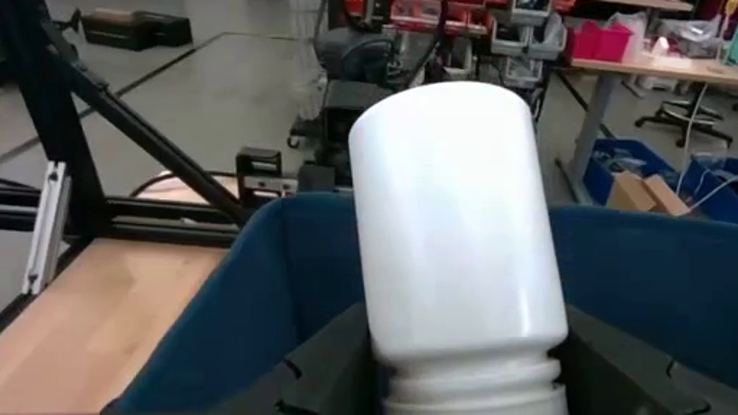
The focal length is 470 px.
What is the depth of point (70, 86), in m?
0.488
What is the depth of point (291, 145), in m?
2.689
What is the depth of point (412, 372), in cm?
8.4
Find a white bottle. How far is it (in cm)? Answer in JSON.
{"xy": [461, 274], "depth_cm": 8.2}
